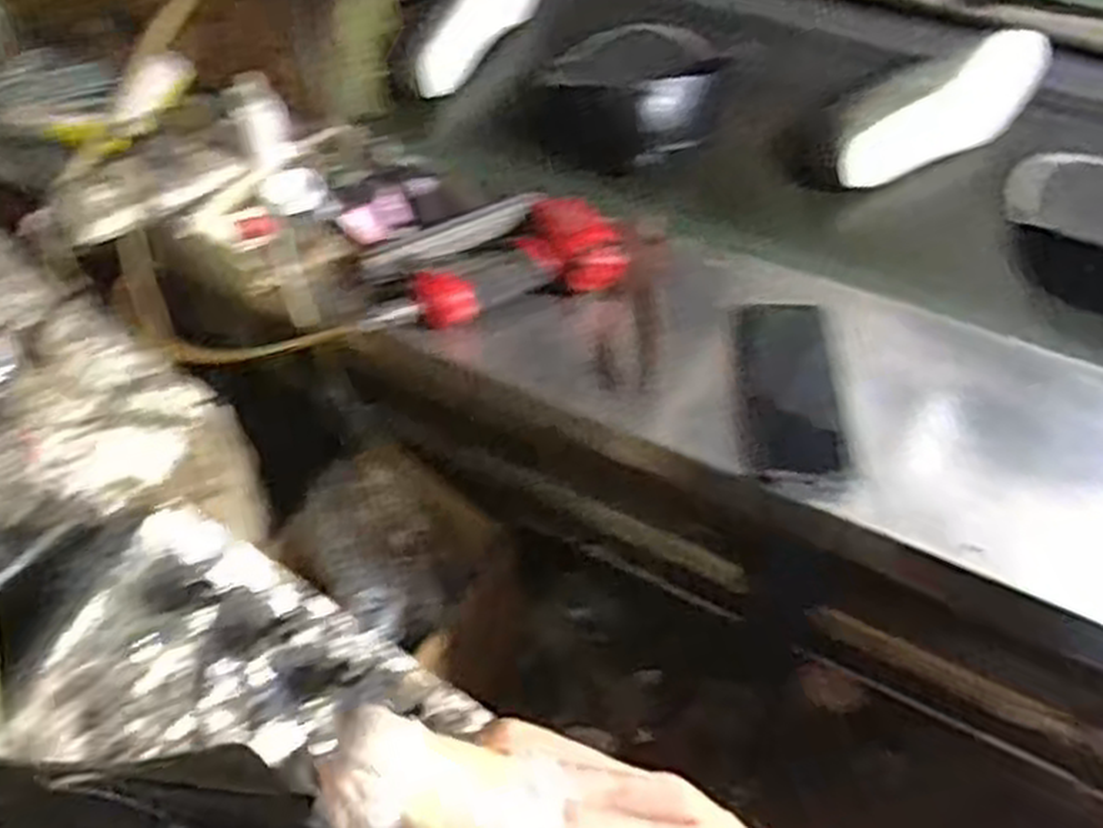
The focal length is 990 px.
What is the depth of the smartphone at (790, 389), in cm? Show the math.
Opposite edges: (771, 303), (798, 474)
True size across the view ~ 14.2 cm
Size in the image = sqrt((798 - 771)**2 + (474 - 303)**2) = 173 px
Depth = focal length * true size / size in the image = 990 * 14.2 / 173 = 81.3 cm
